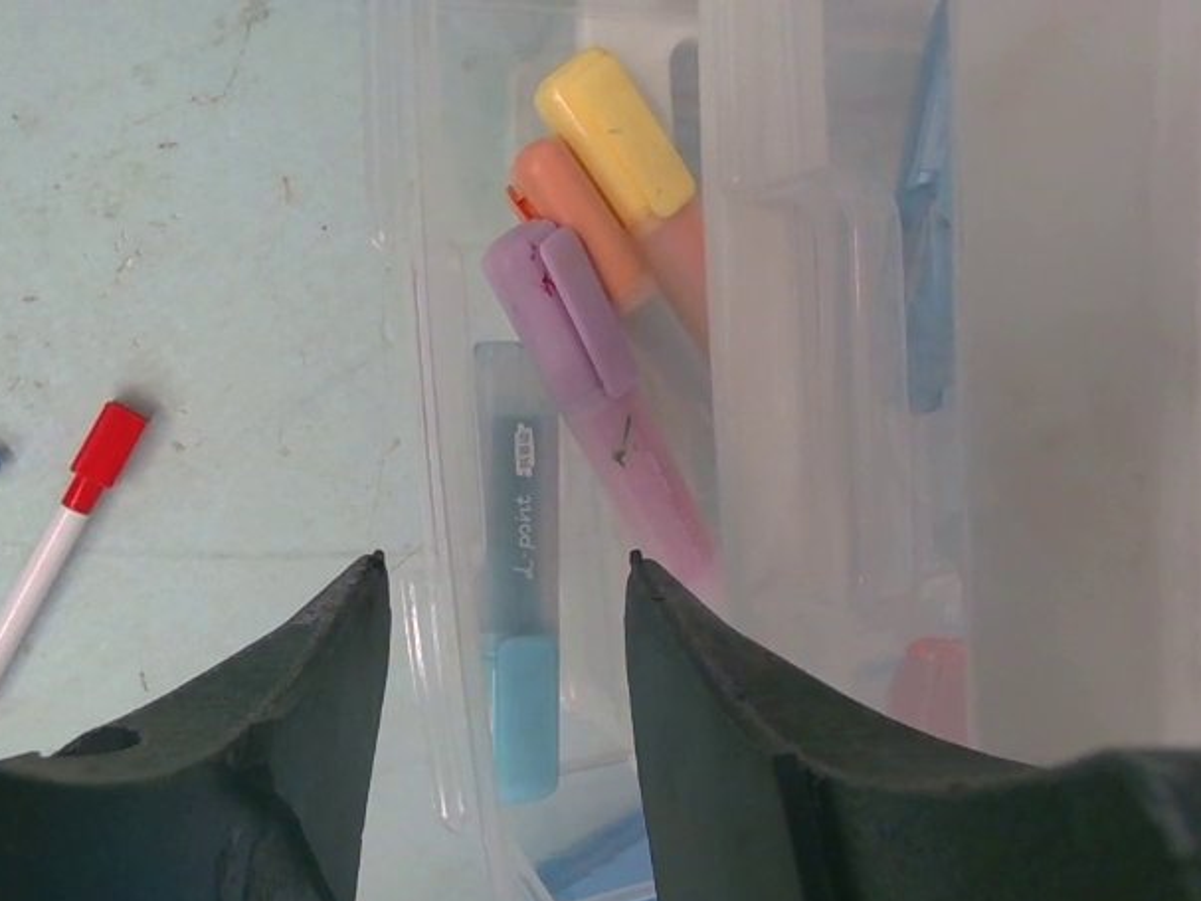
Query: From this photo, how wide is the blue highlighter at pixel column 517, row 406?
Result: 1.8cm
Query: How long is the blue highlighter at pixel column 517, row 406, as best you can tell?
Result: 11.6cm
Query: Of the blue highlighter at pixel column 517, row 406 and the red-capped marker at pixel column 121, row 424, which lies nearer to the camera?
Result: the blue highlighter
